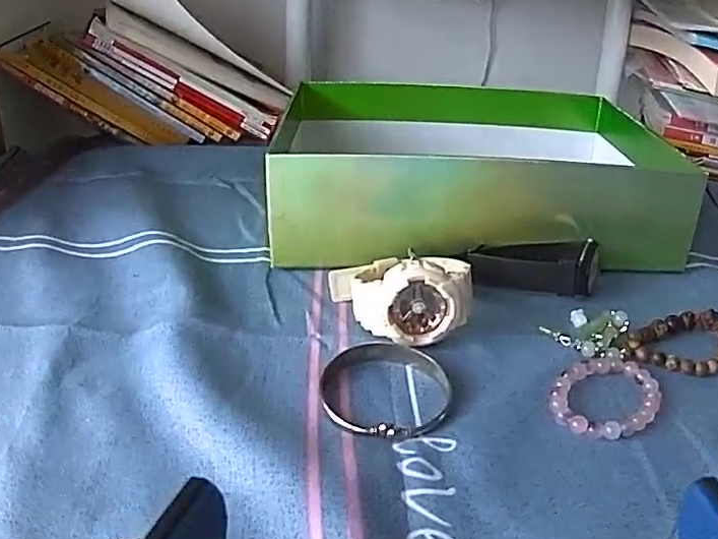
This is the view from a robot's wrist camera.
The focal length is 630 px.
Q: How far from the camera would you say the cream watch @ x=411, y=302 is?
1. 30 centimeters
2. 20 centimeters
A: 1.
Q: What's the actual width across the cream watch @ x=411, y=302?
1. 2 centimeters
2. 4 centimeters
3. 3 centimeters
A: 2.
Q: Next: overall length of the cream watch @ x=411, y=302.
1. 6 centimeters
2. 8 centimeters
3. 4 centimeters
4. 12 centimeters
A: 1.
Q: What's the distance from my viewpoint to the green box @ x=373, y=169?
1. 74 centimeters
2. 34 centimeters
3. 16 centimeters
4. 160 centimeters
A: 2.
